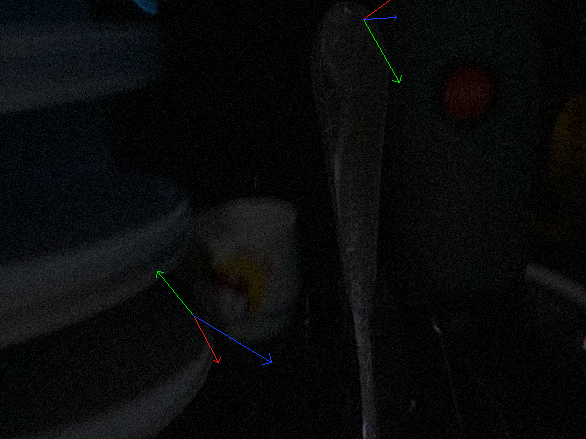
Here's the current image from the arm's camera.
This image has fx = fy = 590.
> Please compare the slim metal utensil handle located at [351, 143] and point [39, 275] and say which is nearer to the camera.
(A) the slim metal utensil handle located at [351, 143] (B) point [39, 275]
(A)
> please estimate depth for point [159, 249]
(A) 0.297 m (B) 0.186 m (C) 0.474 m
(A)
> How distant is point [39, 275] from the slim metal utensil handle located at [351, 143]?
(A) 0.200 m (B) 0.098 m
(A)
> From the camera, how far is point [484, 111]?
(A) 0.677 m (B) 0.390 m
(B)
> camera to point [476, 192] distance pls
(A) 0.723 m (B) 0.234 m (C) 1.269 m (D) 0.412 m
(D)
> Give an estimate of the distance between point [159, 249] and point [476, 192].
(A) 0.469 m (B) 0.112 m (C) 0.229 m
(C)
